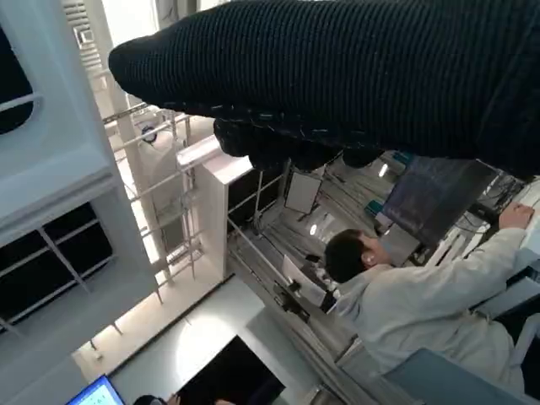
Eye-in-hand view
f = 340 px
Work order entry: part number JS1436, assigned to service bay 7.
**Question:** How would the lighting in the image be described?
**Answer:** The lighting is uneven, with bright glare in some areas and deep shadow in others.

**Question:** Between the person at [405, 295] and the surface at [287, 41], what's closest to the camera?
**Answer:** The surface at [287, 41]

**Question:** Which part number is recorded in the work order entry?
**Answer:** JS1436

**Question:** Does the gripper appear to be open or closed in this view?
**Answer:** It cannot be determined with certainty, as the dark ribbed parts are only partly visible.

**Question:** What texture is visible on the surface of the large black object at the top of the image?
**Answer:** Fine parallel ribbing

